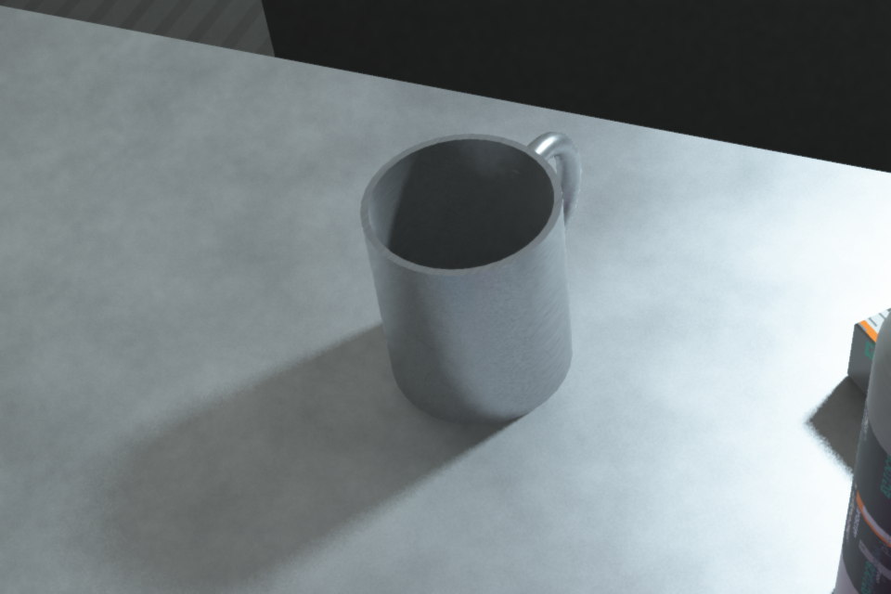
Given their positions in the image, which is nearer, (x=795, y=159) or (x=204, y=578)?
(x=204, y=578)

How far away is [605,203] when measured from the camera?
650 millimetres

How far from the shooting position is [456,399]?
0.56 metres

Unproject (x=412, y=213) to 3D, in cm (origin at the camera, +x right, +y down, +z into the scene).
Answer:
(-1.3, -3.3, 57.7)

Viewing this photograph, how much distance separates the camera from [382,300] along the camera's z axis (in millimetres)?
550

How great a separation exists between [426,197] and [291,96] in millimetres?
173

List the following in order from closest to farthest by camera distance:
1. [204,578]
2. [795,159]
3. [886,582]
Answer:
1. [886,582]
2. [204,578]
3. [795,159]

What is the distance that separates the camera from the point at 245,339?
61.8 cm

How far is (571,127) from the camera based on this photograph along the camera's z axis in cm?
68.6

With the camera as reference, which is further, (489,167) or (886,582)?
(489,167)

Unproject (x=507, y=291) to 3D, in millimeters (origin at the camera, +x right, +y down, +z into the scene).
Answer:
(22, -2, 522)

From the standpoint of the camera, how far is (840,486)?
1.764ft

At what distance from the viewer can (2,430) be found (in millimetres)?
599

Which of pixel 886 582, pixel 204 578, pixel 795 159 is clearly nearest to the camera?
pixel 886 582

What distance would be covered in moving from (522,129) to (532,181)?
0.14 metres

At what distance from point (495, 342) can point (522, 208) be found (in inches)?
2.54

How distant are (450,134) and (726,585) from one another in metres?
0.27

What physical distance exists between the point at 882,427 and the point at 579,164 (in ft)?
0.72

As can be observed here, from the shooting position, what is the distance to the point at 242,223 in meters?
0.67

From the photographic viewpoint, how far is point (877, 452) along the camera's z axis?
0.41 meters

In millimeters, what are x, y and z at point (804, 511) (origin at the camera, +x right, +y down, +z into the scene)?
(130, 78, 532)

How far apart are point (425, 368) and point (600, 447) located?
74 mm

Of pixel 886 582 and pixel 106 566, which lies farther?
pixel 106 566
